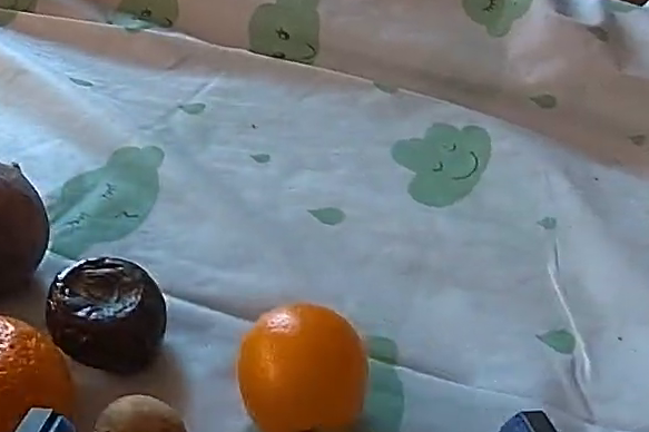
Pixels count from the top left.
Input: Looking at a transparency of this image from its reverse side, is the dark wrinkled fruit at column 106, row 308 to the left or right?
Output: Right.
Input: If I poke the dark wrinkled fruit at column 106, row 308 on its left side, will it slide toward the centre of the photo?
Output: Yes.
